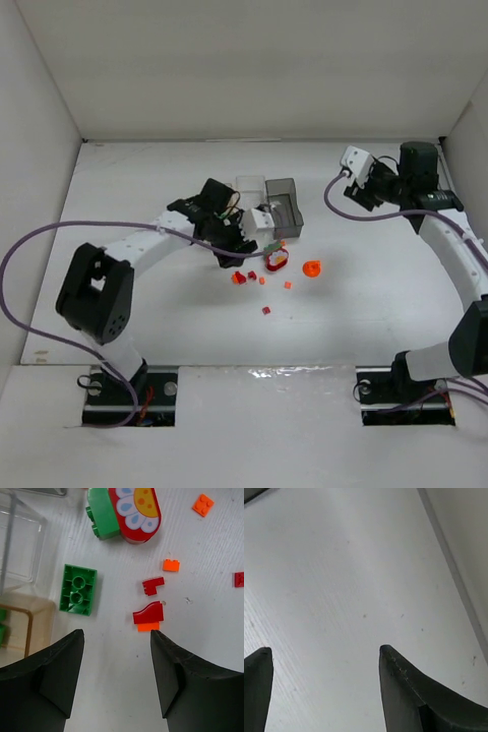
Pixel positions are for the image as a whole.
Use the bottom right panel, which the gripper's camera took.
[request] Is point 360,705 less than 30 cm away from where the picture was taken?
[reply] Nope.
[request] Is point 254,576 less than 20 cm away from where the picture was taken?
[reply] Nope.
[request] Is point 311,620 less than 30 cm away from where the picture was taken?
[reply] Nope.
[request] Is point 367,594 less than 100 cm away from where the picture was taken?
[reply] Yep.
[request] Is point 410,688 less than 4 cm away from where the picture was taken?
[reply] Nope.
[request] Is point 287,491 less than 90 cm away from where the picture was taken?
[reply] Yep.
